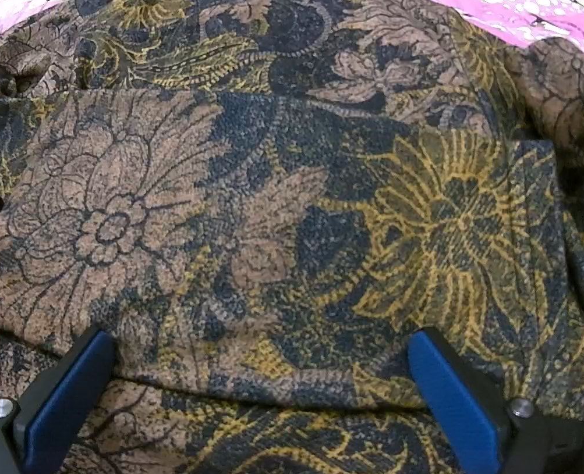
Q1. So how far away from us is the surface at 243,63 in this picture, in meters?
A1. Its depth is about 0.161 m.

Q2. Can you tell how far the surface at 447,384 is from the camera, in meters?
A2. 0.080 m from the camera.

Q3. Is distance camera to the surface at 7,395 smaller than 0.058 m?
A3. No

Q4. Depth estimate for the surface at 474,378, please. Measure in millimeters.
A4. Its depth is about 77 mm.

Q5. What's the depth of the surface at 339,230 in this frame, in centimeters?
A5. Roughly 12.1 cm.

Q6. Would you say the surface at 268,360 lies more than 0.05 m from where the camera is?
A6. Yes

